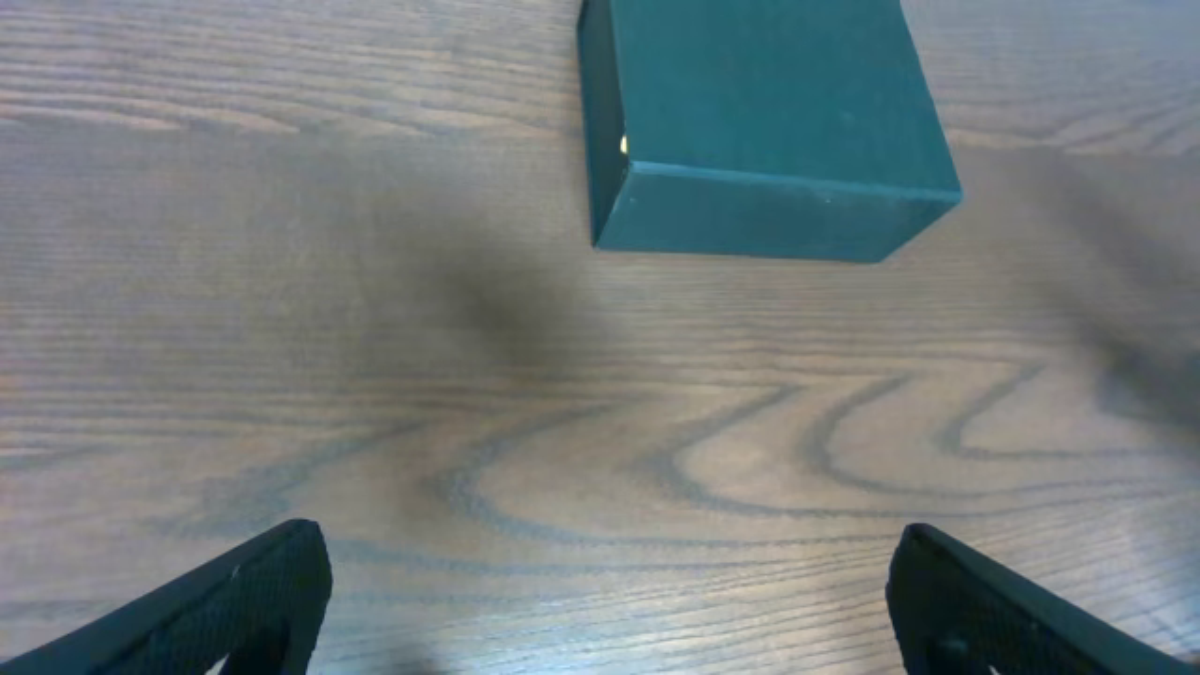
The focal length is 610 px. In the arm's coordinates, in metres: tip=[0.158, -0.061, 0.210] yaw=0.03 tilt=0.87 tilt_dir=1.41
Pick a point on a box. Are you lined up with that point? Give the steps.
Box: pixel (769, 152)
Where the gripper would land if it went straight down: (496, 578)
Gap right in the picture ~ 0.119 m
Gap up in the picture ~ 0.209 m
Picture right, in the arm's axes = (cos(yaw), sin(yaw)) = (cos(0.03), sin(0.03)) = (1.000, 0.030)
Picture up, in the arm's axes = (-sin(yaw), cos(yaw)) = (-0.030, 1.000)
Move = gap right * picture right + gap up * picture up = 0.119 * (1.000, 0.030) + 0.209 * (-0.030, 1.000) = (0.113, 0.213) m
Target = tip + move = (0.158, -0.061) + (0.113, 0.213) = (0.271, 0.152) m
Distance to move = sqrt(0.113**2 + 0.213**2) = 0.241 m
Lined up (within 0.02 m)? 0.241 >= 0.02, so no
